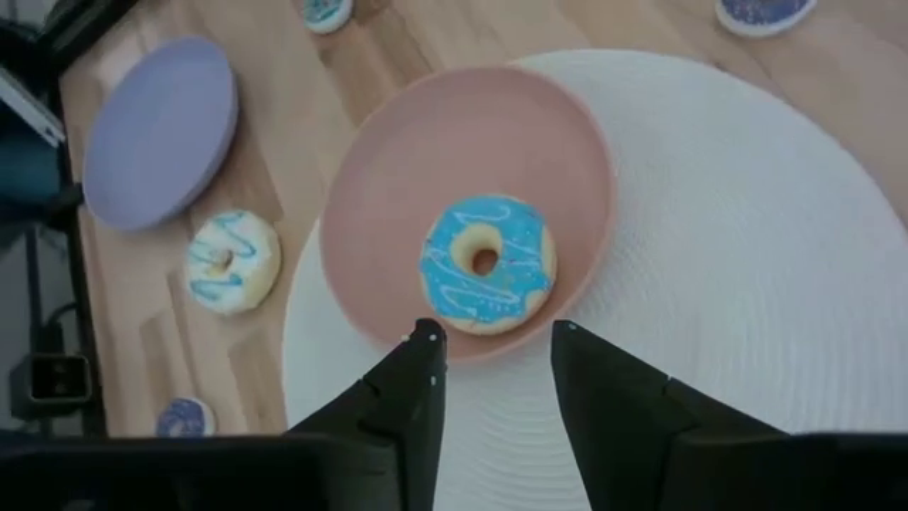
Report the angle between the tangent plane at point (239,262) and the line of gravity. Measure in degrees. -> ~89°
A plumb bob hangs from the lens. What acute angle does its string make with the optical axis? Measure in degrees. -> ~27°
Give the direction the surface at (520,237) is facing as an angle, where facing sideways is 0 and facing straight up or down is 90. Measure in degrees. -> ~89°
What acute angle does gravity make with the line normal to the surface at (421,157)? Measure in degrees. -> ~8°
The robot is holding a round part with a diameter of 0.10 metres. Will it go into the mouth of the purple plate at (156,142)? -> yes
